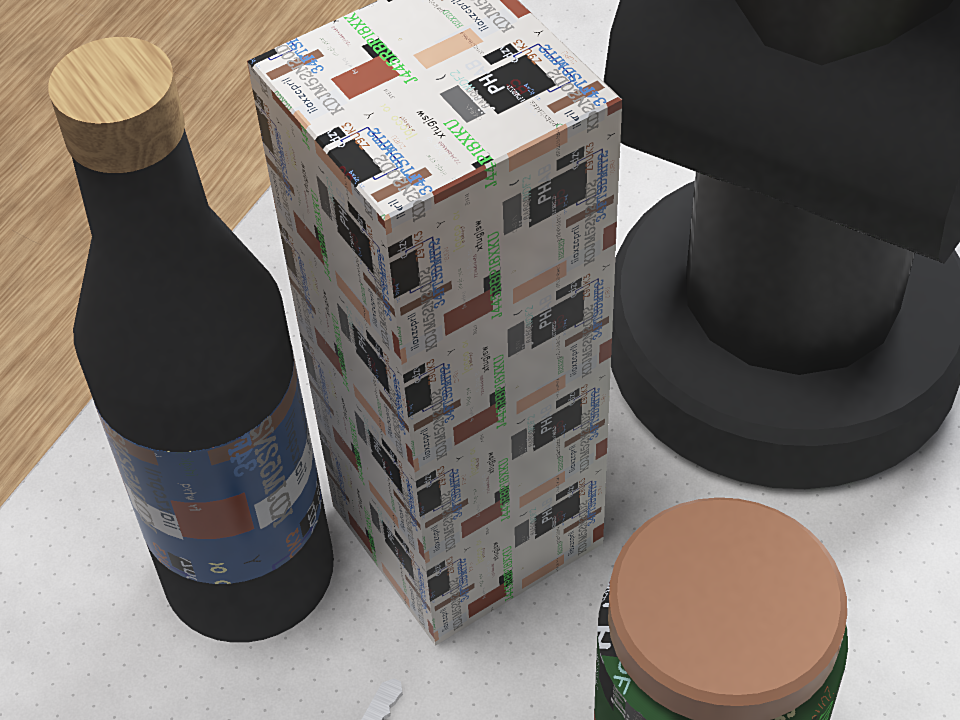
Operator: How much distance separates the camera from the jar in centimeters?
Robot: The range from the camera to the jar is 42.9 centimetres.
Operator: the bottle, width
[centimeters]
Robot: Measured across, the bottle comes to 5.8 centimetres.
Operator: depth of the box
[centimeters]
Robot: Relative to the camera, the box sits at a depth of 43.6 centimetres.
